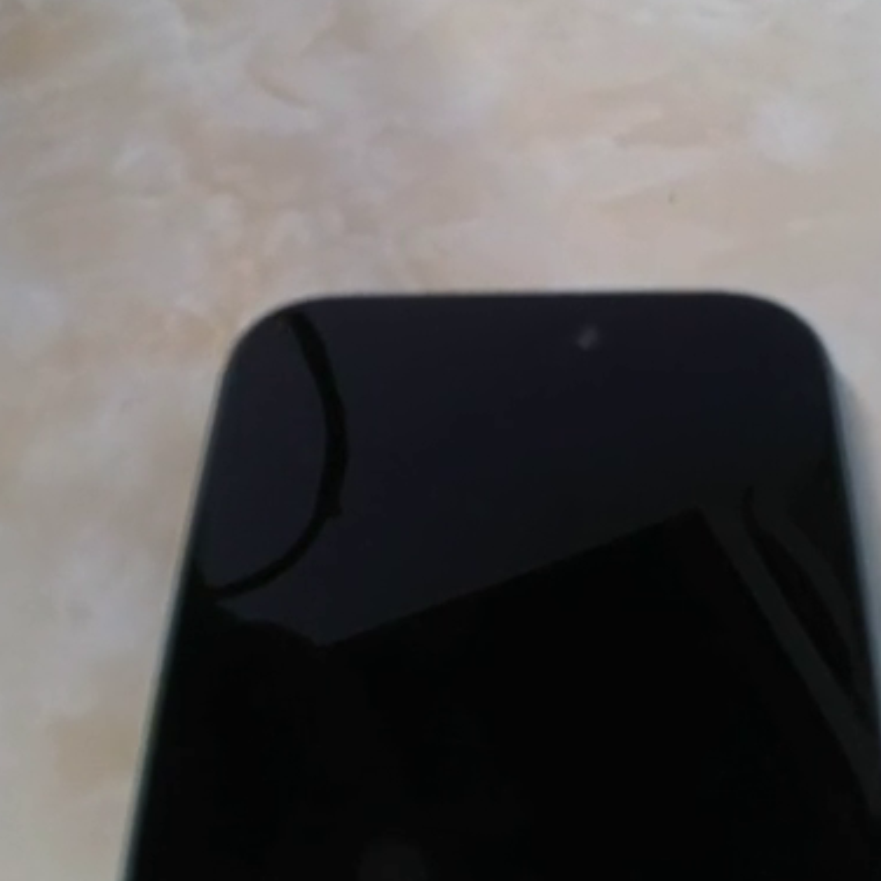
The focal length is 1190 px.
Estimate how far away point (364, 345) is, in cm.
13.8
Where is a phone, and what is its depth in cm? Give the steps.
Pixel: (518, 755)
Edges: (165, 671), (875, 671)
Apparent size = 875 - 165 = 710 px
Physical size: about 6.9 cm
Distance = focal length * physical size / apparent size = 1190 * 6.9 / 710 = 11.6 cm
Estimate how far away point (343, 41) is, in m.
0.196
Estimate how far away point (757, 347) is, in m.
0.134
